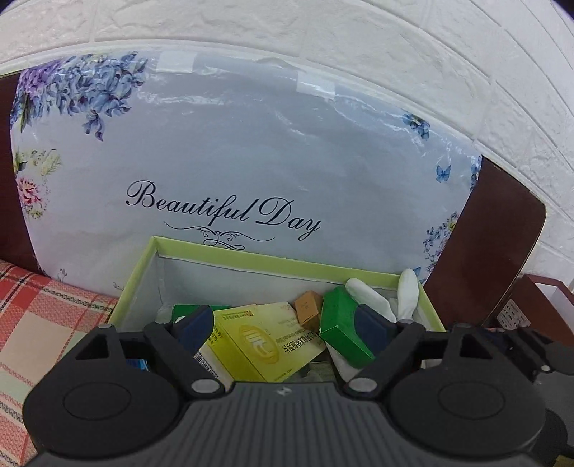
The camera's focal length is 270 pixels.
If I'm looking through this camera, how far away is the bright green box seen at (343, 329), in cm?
20.8 cm.
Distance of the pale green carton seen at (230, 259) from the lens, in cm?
24.0 cm.
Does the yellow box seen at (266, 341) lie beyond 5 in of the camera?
Yes.
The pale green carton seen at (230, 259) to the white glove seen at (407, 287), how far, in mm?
182 mm.
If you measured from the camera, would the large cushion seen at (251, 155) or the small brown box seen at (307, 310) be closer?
The large cushion.
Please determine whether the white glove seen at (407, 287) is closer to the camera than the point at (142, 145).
No.
